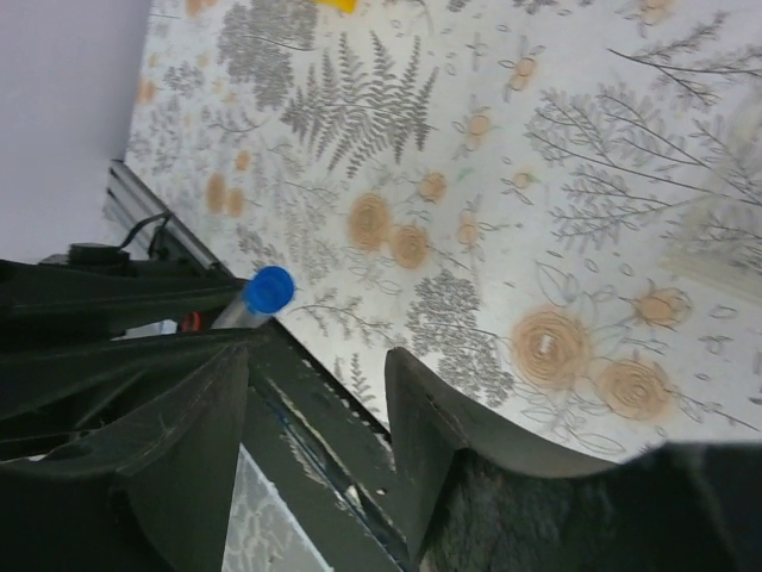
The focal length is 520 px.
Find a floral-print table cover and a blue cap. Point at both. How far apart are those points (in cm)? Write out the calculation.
Floral-print table cover: pixel (456, 154), depth ≈ 29.9 cm
Blue cap: pixel (270, 288), depth ≈ 14.9 cm
Gap in the image plane ≈ 12.3 cm
Depth gap = 29.9 − 14.9 = 15.0 cm
Total distance = √(gap in the image plane² + depth gap²) = √(12.3² + 15.0²) = 19.4 cm
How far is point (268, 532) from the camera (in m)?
0.445
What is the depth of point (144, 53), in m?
0.643
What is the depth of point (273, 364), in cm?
43.8
